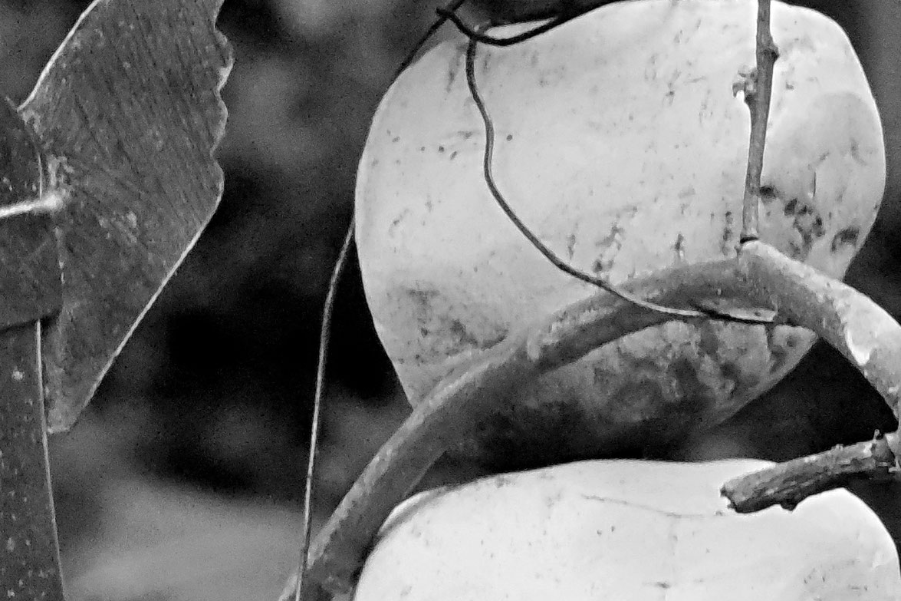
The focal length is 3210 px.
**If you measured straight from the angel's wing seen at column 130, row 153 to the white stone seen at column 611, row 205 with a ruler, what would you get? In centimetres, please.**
Somewhere around 8.2cm.

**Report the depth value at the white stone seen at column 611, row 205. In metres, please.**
I'd say 0.530m.

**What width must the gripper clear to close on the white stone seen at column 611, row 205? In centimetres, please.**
9.1cm

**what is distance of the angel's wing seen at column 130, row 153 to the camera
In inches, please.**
About 20.0in from the camera.

